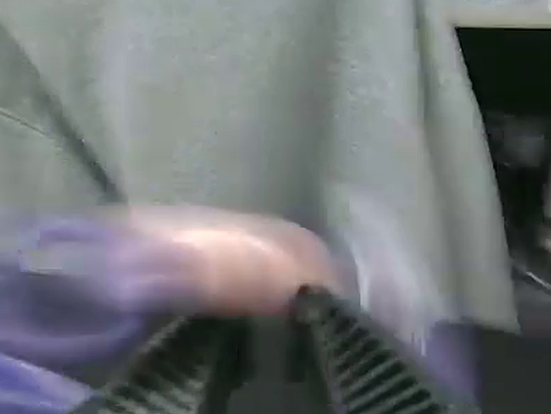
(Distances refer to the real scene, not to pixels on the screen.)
<question>Let me check the distance from point (354, 326) to point (339, 380). Tell me briefly.</question>
<answer>0.6 inches</answer>
<question>Can you tell how far point (373, 348) is from the camera? Tell me briefly.</question>
<answer>The depth is 4.2 inches.</answer>
<question>At what distance from the camera does point (339, 380) appear? Tell me briefly.</question>
<answer>I'd estimate 3.9 inches.</answer>
<question>From point (373, 348), how far is point (333, 399)? Tell me briefly.</question>
<answer>Close to 0.5 inches.</answer>
